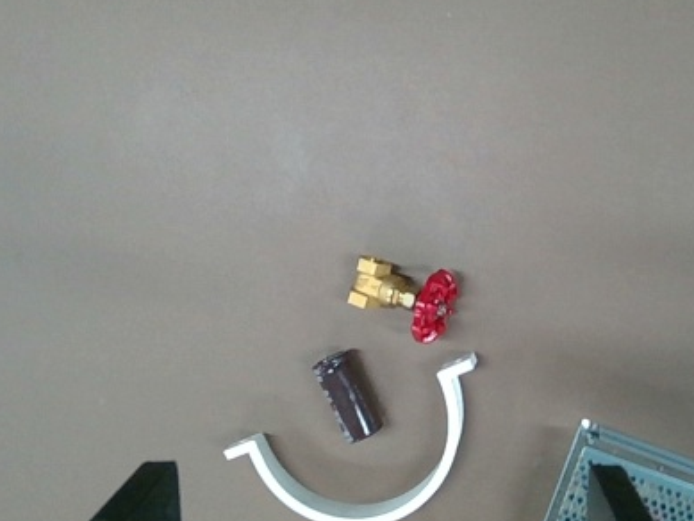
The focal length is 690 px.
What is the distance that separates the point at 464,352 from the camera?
0.499 meters

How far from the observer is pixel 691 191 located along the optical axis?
448 millimetres

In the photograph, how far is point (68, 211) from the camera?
56.9 centimetres

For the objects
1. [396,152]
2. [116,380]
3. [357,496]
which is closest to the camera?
[396,152]

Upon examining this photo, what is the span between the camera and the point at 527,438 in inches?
19.38

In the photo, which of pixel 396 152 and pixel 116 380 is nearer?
pixel 396 152

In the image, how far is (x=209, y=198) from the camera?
1.764 ft

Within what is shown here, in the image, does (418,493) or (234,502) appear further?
(234,502)

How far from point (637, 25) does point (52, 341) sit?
0.505 m

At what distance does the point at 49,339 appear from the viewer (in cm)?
58.4

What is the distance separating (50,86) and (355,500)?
1.305 feet

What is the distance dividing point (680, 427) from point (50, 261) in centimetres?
49.4

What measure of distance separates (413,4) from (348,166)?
0.408 ft

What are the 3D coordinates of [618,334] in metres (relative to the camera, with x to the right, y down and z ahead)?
(0.190, 0.052, 0.469)

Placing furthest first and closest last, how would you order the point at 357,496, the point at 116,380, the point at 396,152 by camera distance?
the point at 116,380 → the point at 357,496 → the point at 396,152

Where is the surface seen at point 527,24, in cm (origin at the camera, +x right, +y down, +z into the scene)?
(12.5, -16.4, 46.5)

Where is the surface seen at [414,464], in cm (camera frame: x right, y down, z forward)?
(5.1, 15.2, 51.6)

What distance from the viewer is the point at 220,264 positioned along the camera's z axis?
21.28 inches

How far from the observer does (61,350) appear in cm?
58.2

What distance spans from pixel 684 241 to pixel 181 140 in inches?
14.76

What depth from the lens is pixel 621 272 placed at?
46.5 centimetres

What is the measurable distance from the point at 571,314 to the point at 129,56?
0.384m
